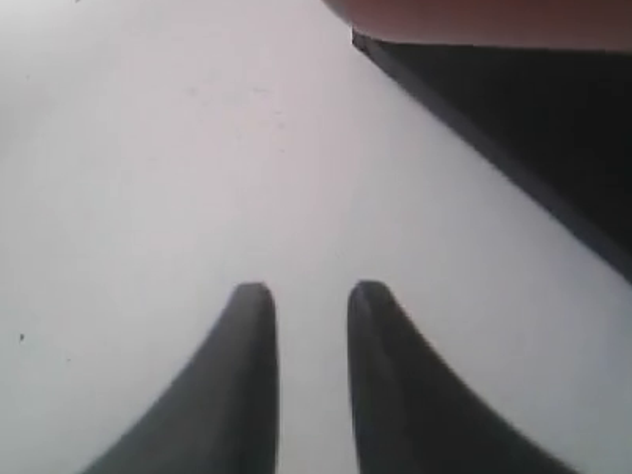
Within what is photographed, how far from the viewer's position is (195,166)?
406 millimetres

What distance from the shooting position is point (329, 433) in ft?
1.105

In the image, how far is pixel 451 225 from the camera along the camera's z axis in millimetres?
363

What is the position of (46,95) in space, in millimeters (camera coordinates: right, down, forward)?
(-154, -81, 435)

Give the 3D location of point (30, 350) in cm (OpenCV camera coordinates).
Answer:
(-13.6, 5.3, 37.5)

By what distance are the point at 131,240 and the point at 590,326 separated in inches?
8.60

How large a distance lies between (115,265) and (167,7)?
6.48 inches

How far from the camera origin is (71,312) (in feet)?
1.250

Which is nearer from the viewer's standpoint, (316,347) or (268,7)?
(316,347)

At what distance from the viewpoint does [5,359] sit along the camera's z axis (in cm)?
37.5

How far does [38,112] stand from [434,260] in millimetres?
237

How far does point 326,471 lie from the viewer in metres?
0.332

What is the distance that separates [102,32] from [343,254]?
0.206 m

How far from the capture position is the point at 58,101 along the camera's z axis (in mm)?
432

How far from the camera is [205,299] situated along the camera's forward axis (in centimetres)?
37.4

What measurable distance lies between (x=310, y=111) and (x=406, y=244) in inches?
3.69

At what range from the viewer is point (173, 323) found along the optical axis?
0.371 meters

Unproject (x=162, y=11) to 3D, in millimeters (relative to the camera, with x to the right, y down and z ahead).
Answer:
(-92, -134, 452)

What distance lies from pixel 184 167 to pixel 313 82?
3.28 inches
